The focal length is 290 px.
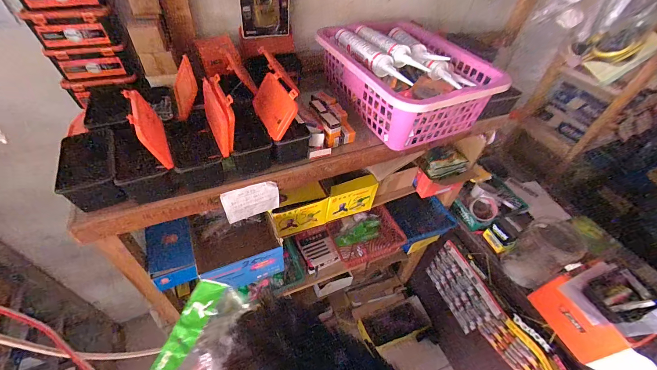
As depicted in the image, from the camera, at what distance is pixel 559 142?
150.1cm

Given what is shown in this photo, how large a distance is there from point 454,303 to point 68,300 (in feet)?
5.214

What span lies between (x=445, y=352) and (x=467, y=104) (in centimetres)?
134.4

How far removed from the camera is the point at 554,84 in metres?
1.547

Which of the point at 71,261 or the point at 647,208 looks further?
the point at 647,208

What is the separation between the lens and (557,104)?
1.578 m

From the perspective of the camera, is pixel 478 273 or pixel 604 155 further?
pixel 604 155

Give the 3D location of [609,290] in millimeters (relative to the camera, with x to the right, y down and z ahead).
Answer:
(770, 288, 790)

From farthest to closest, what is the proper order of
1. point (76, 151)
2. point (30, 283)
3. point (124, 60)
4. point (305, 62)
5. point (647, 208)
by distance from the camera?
1. point (647, 208)
2. point (30, 283)
3. point (305, 62)
4. point (124, 60)
5. point (76, 151)

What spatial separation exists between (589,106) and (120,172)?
6.130 feet

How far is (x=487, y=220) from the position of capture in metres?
1.015

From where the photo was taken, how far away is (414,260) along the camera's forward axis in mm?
1422

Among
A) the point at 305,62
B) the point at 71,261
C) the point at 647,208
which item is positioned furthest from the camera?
the point at 647,208

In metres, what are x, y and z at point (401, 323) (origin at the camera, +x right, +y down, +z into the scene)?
(0.374, 0.709, 1.476)

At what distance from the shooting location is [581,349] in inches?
31.20

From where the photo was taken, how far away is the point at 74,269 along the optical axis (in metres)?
1.168

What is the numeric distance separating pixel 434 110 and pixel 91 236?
2.196 ft

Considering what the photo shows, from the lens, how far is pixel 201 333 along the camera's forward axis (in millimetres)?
364

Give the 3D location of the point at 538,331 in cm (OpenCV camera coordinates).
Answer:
(65.8, 45.8, 90.5)

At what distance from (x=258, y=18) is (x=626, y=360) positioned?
123.6cm

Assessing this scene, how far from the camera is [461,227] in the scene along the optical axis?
108.5 centimetres

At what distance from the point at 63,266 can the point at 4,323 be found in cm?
25.3

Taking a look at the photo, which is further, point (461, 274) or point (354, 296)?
point (354, 296)
